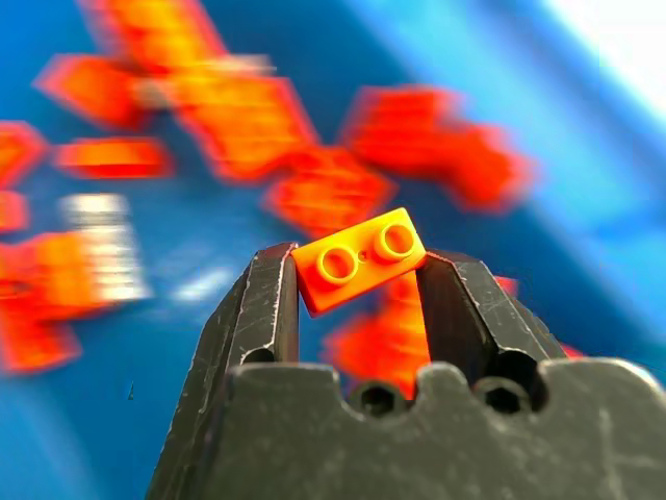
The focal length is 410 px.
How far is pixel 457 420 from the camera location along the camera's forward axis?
0.045 metres

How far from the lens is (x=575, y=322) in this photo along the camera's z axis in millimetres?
148

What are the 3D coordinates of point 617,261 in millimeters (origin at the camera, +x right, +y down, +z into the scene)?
(106, 4, 149)

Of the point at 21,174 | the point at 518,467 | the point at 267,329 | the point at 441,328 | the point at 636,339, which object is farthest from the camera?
the point at 21,174

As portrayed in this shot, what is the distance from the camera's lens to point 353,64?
0.175 metres

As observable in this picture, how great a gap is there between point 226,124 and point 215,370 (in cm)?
12.8

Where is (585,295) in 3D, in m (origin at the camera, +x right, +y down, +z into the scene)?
(0.094, 0.017, 0.149)

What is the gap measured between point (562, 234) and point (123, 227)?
0.174 meters

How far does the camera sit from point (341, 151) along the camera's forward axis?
0.552 feet

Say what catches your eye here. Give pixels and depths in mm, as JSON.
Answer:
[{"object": "orange toy brick", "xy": [359, 259], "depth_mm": 100}]

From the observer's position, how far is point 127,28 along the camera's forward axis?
0.162m

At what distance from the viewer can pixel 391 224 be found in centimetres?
9.9

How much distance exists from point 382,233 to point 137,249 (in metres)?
0.115

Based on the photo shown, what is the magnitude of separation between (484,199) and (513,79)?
51 millimetres

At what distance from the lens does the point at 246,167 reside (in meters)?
0.166

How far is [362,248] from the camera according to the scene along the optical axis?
0.327ft

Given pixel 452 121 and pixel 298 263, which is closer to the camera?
pixel 298 263

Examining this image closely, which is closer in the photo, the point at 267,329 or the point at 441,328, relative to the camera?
the point at 267,329
